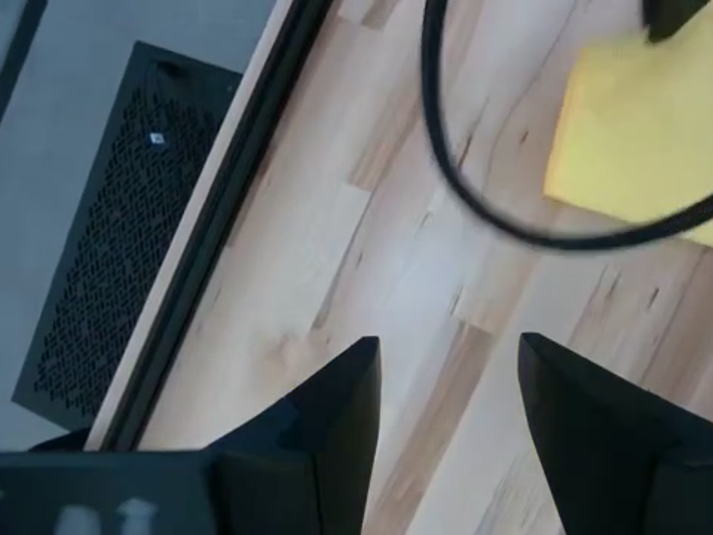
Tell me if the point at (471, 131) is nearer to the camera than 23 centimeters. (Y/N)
N
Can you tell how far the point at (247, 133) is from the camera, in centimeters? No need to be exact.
Roughly 38 centimeters
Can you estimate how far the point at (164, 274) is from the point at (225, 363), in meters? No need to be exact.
Roughly 0.09 meters
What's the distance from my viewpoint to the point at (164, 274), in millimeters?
Roughly 399 millimeters
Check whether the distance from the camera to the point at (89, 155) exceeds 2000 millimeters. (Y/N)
N
